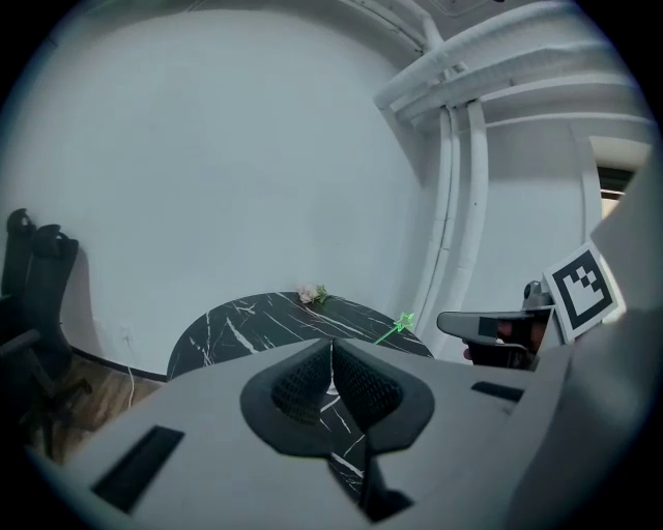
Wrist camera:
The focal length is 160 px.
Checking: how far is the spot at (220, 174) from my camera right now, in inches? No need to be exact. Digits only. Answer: 23
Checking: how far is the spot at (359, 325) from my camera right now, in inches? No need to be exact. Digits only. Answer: 25
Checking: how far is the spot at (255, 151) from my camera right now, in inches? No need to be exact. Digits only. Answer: 25
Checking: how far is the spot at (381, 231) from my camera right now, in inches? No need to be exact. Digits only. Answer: 41
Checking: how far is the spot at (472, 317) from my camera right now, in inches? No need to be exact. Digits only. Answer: 5
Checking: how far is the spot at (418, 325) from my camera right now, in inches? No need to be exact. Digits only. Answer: 34
